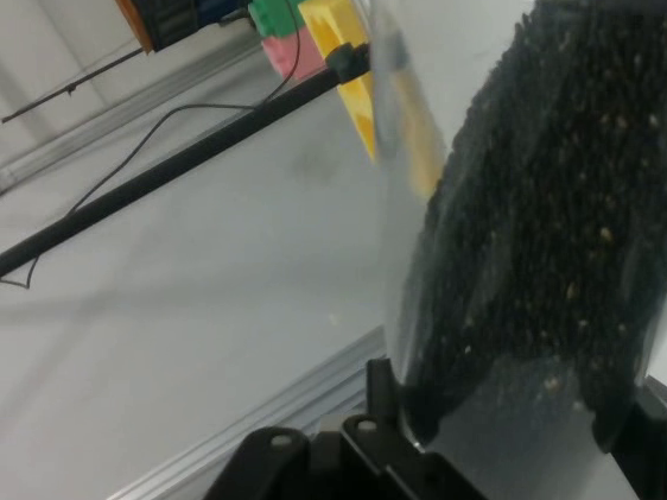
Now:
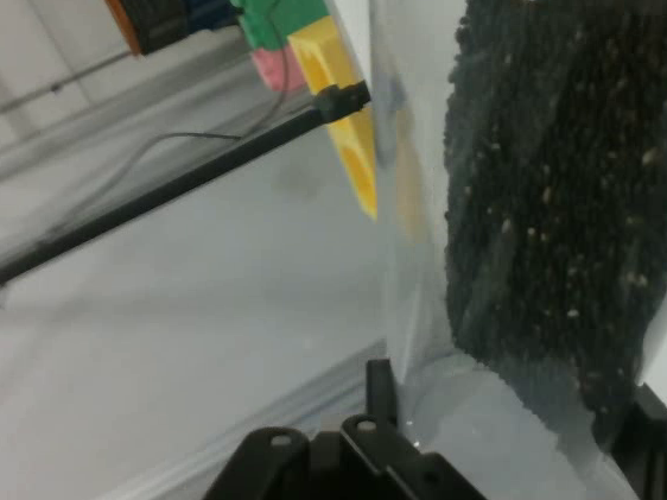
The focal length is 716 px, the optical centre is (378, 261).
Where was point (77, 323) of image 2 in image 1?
[101, 312]
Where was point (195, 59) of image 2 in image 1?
[205, 54]
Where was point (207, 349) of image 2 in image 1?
[230, 330]
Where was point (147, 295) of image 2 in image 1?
[169, 281]
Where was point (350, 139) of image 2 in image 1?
[364, 105]
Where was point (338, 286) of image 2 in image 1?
[359, 262]
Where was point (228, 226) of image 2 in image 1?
[246, 211]
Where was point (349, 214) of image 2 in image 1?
[366, 192]
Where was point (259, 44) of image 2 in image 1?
[269, 32]
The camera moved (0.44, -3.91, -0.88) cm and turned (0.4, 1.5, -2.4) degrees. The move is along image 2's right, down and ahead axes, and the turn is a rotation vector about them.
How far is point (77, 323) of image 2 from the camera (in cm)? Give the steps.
In image 1: (101, 312)
Lens distortion: small
Corrected for the turn = (101, 312) rotated by (-0.4, -1.5, 2.4) degrees = (77, 305)
Disparity in y = 305 - 323 = -18 px
Pixels from centre = 305 - 261 = 44 px
Depth = (focal length × move down - pixels from centre × move ahead) / disparity = (716 × (-3.91) - 44 × (-0.88)) / (-18) = (-2799.56 - (-38.72)) / (-18) = -2760.84 / (-18) = 153.4 cm
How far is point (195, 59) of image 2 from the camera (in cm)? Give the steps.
In image 1: (205, 54)
Lens distortion: small
Corrected for the turn = (205, 54) rotated by (-0.4, -1.5, 2.4) degrees = (194, 51)
Disparity in y = 51 - 59 = -8 px, too small to triangulate
Estimated depth ≈ 338.0 cm
